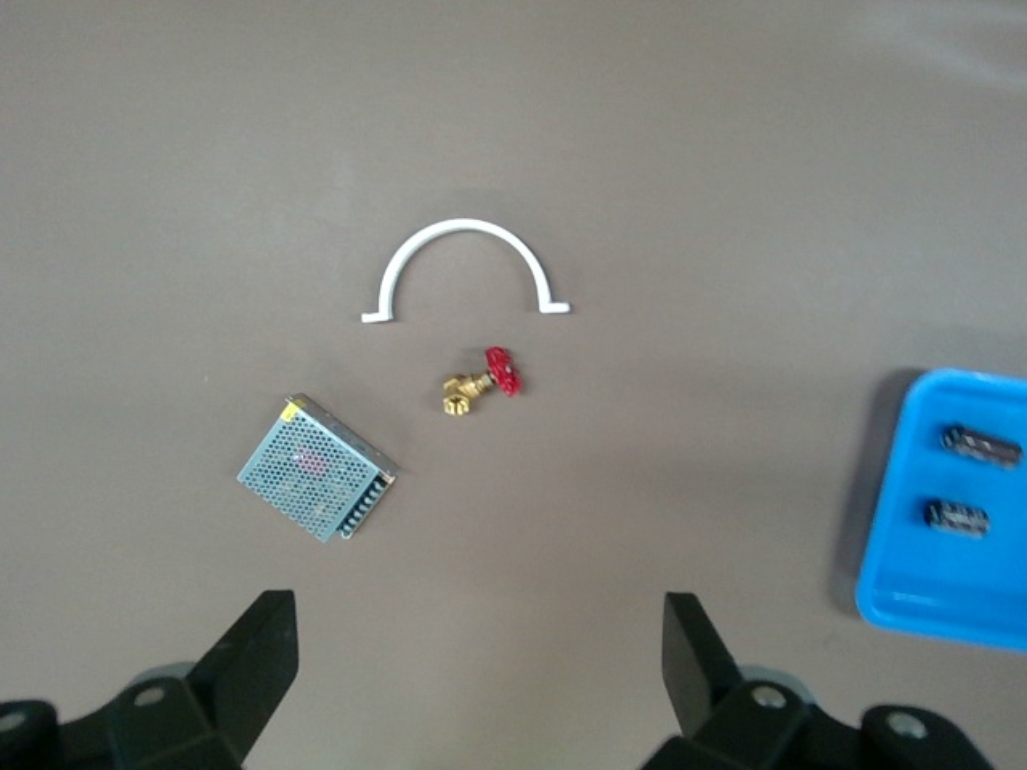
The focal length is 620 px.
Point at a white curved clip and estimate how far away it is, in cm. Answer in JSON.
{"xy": [454, 225], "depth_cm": 59.1}
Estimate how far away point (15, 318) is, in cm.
63.8
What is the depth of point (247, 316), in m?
0.628
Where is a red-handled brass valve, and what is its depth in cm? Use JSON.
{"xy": [461, 389], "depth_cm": 60.0}
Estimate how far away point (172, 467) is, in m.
0.655
